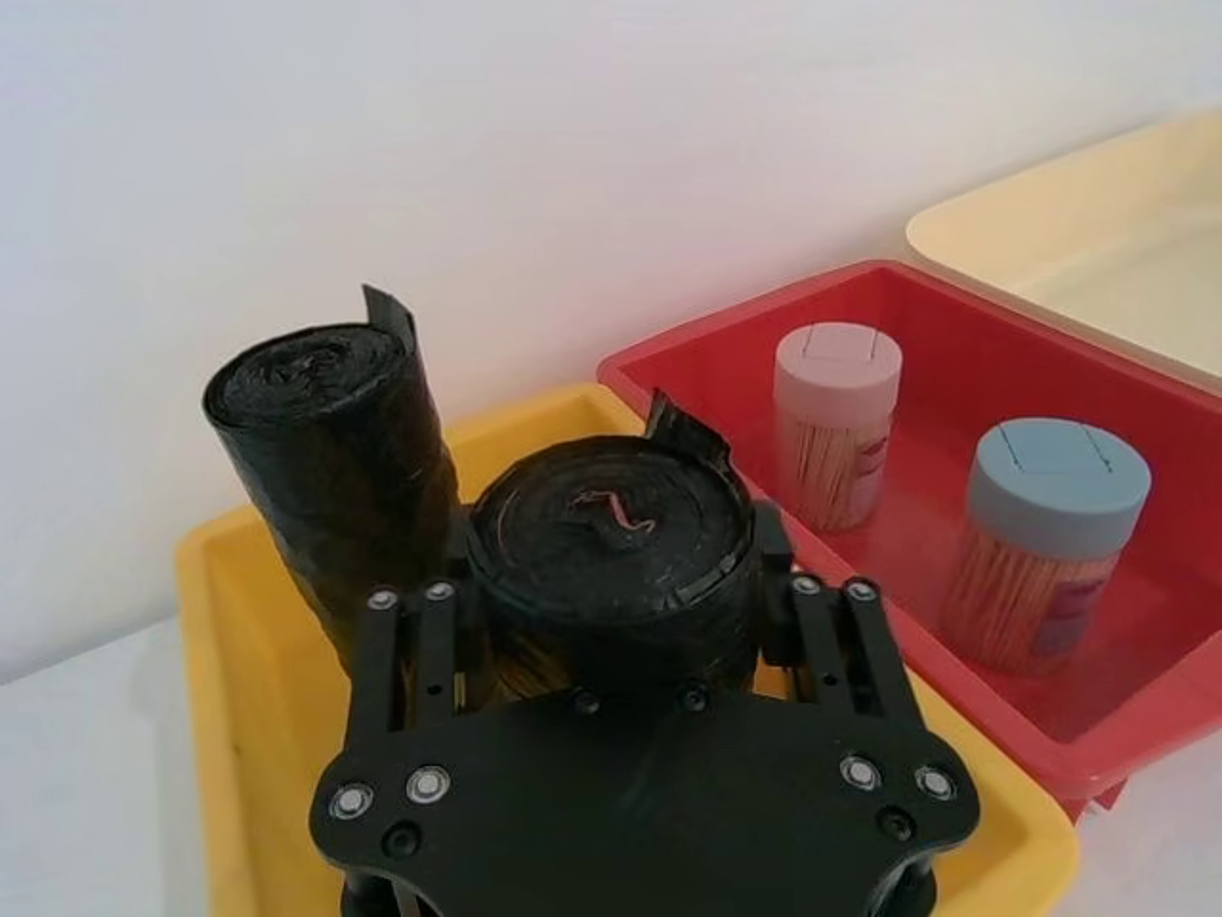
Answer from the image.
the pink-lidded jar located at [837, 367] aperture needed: 4.8 cm
